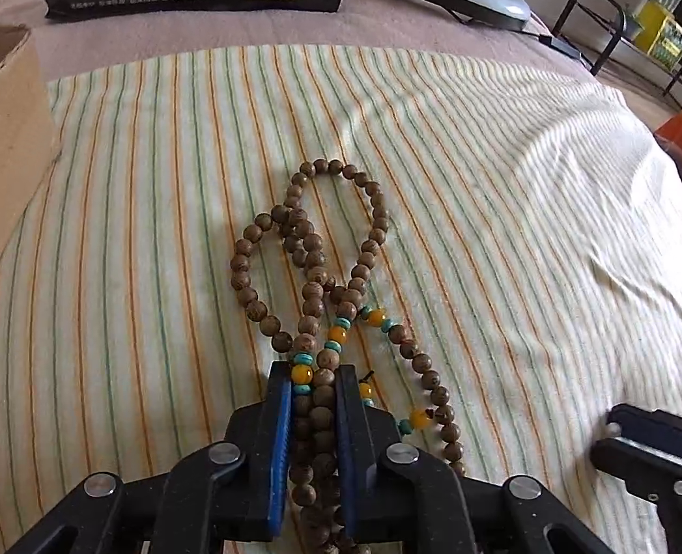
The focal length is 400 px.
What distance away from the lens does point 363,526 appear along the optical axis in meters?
0.063

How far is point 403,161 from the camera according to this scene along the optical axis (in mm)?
182

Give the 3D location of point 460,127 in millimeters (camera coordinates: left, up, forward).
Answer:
(-69, 85, 212)

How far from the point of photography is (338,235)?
152 mm

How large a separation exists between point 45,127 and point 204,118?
0.073 meters

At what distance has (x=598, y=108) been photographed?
1.010 feet

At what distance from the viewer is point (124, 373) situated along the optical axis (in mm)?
106

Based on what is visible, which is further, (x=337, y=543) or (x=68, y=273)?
(x=68, y=273)

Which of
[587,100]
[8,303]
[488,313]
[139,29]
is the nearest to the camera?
[8,303]

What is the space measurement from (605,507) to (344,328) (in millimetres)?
142

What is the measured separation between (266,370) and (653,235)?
0.283 metres

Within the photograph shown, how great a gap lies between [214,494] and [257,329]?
0.214ft

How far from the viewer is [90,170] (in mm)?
138

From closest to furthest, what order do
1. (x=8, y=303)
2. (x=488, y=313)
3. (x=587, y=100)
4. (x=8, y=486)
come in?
(x=8, y=486) → (x=8, y=303) → (x=488, y=313) → (x=587, y=100)

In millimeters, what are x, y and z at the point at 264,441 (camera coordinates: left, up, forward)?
(16, -36, 82)

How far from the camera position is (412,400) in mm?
128

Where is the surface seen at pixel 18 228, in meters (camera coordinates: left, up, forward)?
(0.123, 0.019, 0.117)

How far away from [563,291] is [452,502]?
0.462ft

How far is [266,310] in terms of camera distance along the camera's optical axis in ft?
0.416

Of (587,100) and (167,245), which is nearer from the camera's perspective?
(167,245)

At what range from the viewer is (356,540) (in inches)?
2.54

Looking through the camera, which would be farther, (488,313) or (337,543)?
(488,313)

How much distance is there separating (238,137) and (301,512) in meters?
0.149
